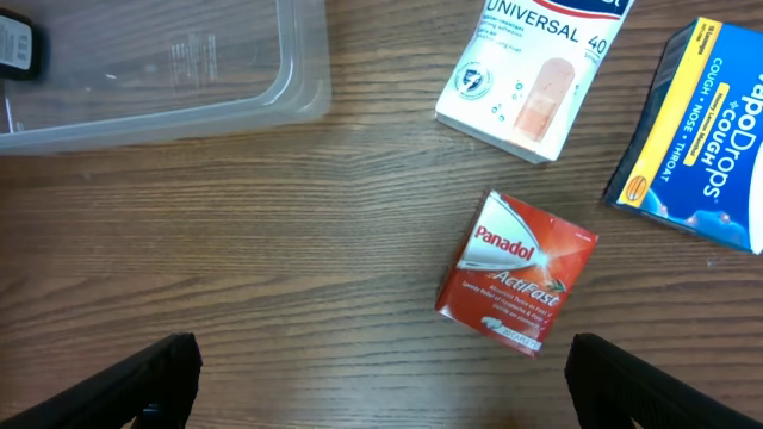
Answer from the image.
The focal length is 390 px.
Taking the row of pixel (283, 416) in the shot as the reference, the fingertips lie above it.
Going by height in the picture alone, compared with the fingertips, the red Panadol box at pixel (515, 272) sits higher.
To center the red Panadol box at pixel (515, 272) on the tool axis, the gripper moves 84 mm to the right and 62 mm down.
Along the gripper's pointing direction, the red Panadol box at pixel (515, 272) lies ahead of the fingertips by 131 mm.
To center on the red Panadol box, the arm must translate right.
